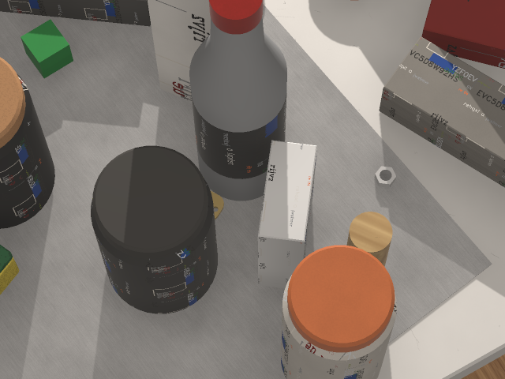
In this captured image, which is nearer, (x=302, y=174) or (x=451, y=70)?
(x=302, y=174)

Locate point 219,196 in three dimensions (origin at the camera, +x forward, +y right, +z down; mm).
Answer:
(989, -23, 5)

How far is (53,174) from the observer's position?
0.984 m

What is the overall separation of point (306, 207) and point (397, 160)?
13.9cm

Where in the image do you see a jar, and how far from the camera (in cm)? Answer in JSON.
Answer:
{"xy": [337, 316], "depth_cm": 81.7}

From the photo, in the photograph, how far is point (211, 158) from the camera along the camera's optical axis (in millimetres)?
939

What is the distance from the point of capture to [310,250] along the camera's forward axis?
3.205 feet

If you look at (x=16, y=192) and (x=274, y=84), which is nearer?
(x=274, y=84)

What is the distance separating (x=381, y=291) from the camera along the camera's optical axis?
822 mm

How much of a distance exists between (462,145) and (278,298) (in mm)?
164

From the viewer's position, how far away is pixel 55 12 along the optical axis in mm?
1038

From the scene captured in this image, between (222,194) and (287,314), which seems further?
(222,194)

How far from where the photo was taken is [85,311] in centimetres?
96.2

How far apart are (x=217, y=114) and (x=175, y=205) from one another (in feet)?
0.200

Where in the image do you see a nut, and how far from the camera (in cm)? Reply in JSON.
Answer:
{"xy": [387, 171], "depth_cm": 99.4}

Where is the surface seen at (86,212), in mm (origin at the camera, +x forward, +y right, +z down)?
(988, -115, 16)

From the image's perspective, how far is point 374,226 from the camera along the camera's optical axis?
0.898 metres

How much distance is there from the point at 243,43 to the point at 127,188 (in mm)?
121

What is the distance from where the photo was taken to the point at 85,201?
99.1 cm
